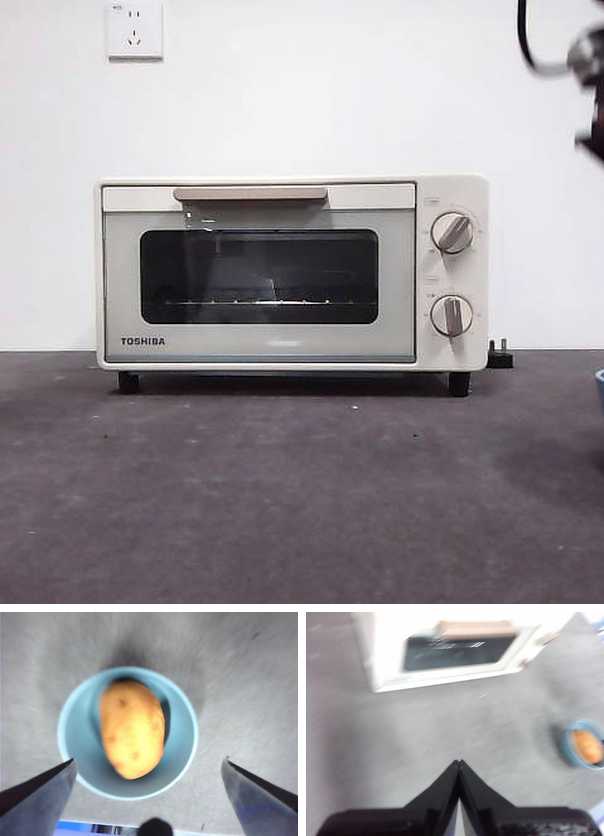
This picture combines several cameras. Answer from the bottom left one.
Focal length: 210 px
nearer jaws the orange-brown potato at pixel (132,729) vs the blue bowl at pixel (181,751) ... the orange-brown potato
